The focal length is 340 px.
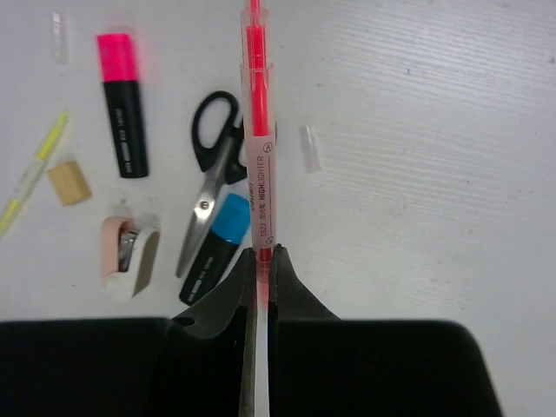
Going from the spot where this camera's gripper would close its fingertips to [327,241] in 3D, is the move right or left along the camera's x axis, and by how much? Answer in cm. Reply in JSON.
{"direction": "right", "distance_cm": 4.2}

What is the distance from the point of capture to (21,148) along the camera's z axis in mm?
291

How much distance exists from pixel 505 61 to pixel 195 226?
0.249 metres

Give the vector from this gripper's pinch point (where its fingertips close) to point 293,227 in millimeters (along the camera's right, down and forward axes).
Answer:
(16, -6, 120)

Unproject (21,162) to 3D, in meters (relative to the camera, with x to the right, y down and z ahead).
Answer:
(-0.224, -0.042, 0.294)

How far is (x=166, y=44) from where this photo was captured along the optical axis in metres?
0.252

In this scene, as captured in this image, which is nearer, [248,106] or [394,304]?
[248,106]

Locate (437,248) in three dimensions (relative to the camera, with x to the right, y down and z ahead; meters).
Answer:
(0.118, 0.029, 0.255)

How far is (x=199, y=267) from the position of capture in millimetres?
276

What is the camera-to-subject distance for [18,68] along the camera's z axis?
0.275 metres

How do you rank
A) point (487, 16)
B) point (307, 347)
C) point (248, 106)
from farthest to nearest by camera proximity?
point (487, 16)
point (248, 106)
point (307, 347)

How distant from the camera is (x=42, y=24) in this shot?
26.4cm

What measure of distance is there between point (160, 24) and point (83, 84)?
7.9 centimetres

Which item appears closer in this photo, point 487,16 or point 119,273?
point 487,16

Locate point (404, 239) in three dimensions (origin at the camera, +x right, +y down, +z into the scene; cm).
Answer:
(9.4, 2.2, 25.7)

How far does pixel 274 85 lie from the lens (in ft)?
0.810

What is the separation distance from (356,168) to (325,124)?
1.55 inches

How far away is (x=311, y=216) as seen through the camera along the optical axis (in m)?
0.265

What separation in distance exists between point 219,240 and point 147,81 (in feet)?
0.438

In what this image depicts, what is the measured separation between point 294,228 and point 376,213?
0.063m

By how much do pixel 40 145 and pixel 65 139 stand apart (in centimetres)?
2.5

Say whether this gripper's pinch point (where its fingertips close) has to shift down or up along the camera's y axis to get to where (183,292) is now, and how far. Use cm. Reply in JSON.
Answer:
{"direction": "down", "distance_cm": 4.9}

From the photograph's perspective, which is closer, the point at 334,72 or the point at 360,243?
the point at 334,72

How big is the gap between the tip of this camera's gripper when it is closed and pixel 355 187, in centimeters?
12.7

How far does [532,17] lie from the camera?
0.213m

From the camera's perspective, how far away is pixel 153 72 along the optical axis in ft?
0.848

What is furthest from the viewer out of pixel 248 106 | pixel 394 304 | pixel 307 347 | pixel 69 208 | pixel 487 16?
pixel 69 208
